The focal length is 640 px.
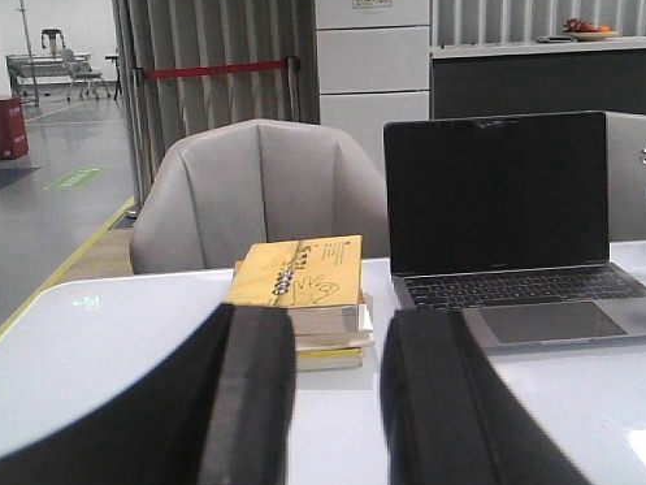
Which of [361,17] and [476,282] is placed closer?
[476,282]

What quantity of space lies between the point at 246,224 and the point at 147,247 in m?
0.200

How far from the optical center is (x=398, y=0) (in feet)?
10.248

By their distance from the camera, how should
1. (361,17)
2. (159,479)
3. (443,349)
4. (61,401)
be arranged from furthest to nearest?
(361,17) > (61,401) > (443,349) > (159,479)

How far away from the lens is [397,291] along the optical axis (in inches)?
31.67

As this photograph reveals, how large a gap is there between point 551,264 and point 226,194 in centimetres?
59.2

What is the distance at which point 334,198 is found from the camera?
3.891 feet

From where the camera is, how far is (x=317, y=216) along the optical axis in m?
1.194

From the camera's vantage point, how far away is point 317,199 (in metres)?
1.190

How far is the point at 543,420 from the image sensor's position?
0.558 m

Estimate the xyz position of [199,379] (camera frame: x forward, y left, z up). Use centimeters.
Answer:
(8.9, 1.7, -1.9)

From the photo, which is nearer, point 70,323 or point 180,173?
point 70,323

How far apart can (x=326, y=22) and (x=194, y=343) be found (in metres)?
3.288

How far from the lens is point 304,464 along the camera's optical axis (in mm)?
521

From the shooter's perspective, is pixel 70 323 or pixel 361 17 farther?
pixel 361 17

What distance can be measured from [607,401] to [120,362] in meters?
0.486

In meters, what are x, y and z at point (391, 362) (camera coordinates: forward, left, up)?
(0.103, -0.011, -0.019)

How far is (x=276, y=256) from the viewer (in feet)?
2.589

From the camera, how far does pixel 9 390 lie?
65.6cm

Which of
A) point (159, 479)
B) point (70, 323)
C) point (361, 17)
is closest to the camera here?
point (159, 479)

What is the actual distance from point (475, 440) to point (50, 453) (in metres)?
0.050

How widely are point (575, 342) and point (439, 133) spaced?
311mm

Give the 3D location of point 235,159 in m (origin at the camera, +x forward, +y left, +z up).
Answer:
(1.183, 0.162, 0.155)
